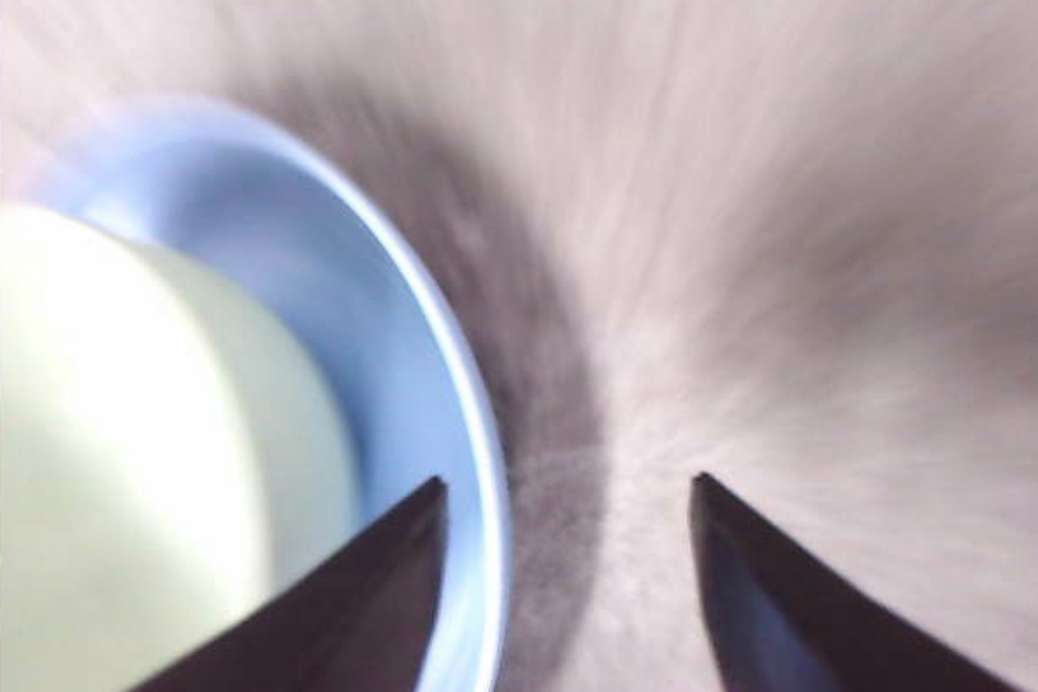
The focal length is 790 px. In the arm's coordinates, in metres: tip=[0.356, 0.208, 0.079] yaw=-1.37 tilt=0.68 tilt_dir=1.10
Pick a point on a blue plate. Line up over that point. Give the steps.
Blue plate: at (197, 178)
Where the gripper would land: (691, 463)
Error right in the picture ~ -0.141 m
Error up in the picture ~ 0.069 m
Picture right, in the arm's axes = (cos(yaw), sin(yaw)) = (cos(-1.37), sin(-1.37)) = (0.199, -0.980)
Picture up, in the arm's axes = (-sin(yaw), cos(yaw)) = (0.980, 0.199)
Move = error right * picture right + error up * picture up = -0.141 * (0.199, -0.980) + 0.069 * (0.980, 0.199) = (0.040, 0.152) m
Goal = tip + move = (0.356, 0.208) + (0.040, 0.152) = (0.396, 0.360) m
Length of the move = sqrt(0.040**2 + 0.152**2) = 0.157 m
Already lined up (within 0.02 m)? 0.157 >= 0.02, so no
